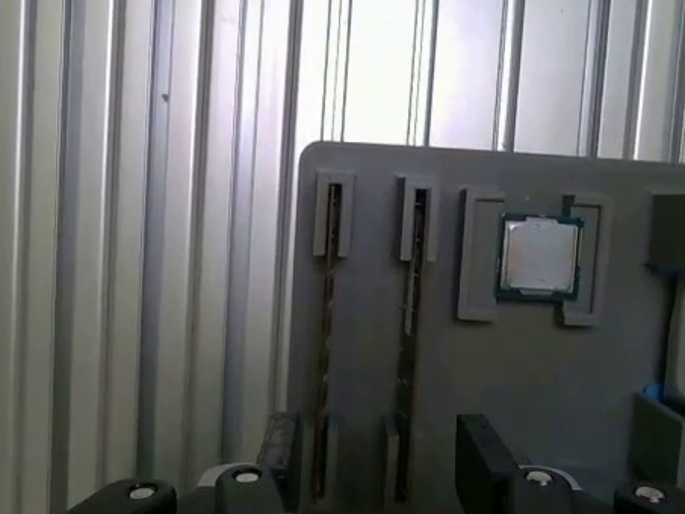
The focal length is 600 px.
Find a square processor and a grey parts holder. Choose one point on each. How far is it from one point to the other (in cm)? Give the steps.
Square processor: at (539, 245), depth ≈ 25.7 cm
Grey parts holder: at (555, 371), depth ≈ 27.3 cm
Difference across the image ≈ 5.9 cm
Depth difference = 27.3 − 25.7 = 1.6 cm
Distance = √(difference across the image² + depth difference²) = √(5.9² + 1.6²) = 6.1 cm
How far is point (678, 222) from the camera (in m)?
0.25
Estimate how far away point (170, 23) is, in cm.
26.8
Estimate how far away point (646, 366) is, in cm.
27.3
